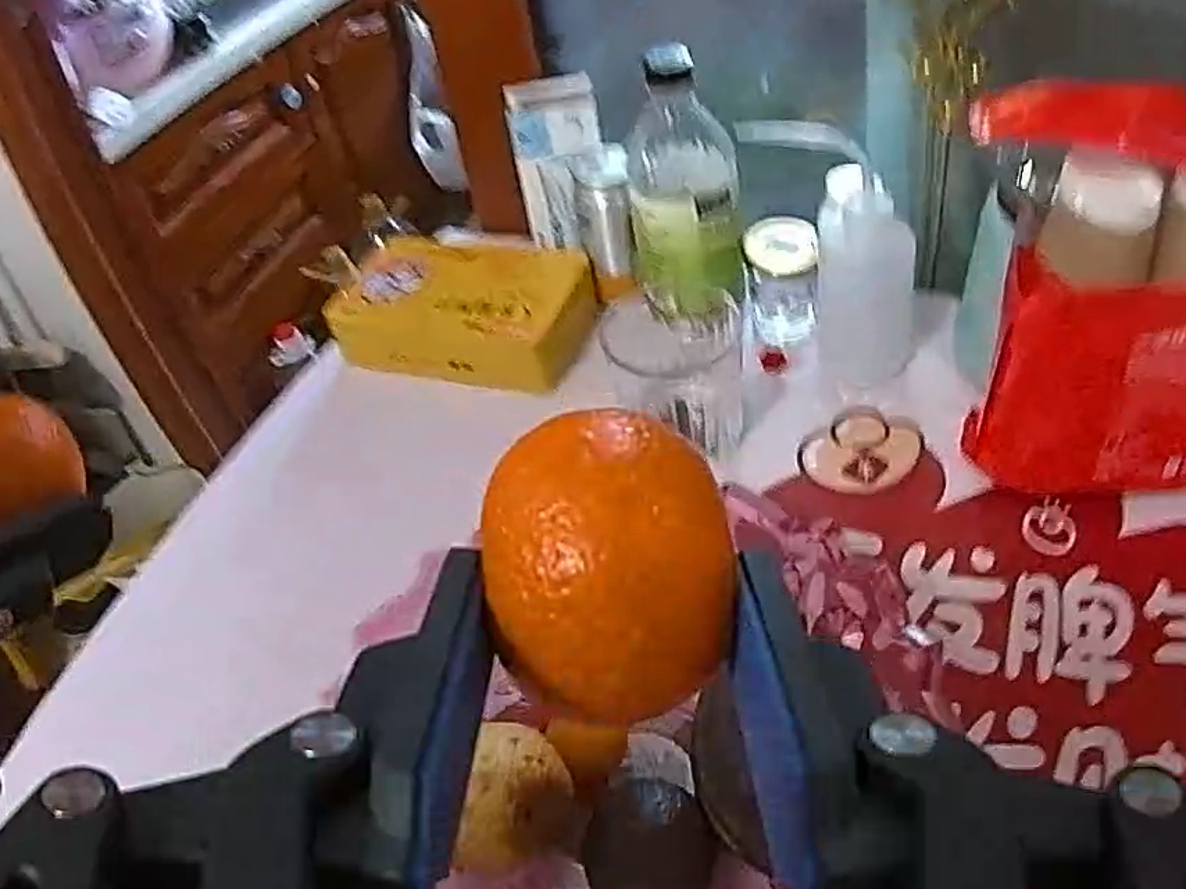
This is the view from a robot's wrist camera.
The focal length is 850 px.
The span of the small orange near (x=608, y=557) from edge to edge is 3.4 centimeters.
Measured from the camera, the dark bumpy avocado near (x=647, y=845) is 30.1 centimeters away.
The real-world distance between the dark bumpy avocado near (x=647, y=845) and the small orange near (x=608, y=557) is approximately 26.0 centimeters.
